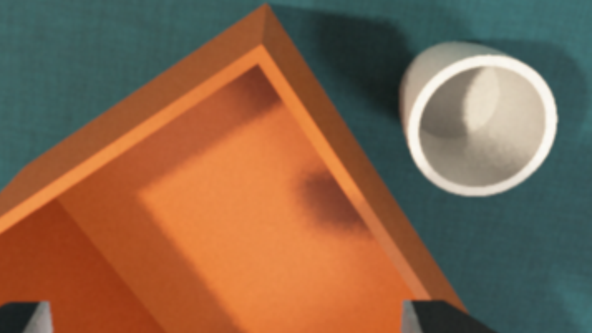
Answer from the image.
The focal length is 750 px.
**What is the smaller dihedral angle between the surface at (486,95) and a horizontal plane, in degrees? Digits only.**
0

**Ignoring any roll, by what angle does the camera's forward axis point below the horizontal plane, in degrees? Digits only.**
70

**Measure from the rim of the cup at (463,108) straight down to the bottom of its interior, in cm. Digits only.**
4.2

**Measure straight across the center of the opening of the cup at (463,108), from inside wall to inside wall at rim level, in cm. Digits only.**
4.0

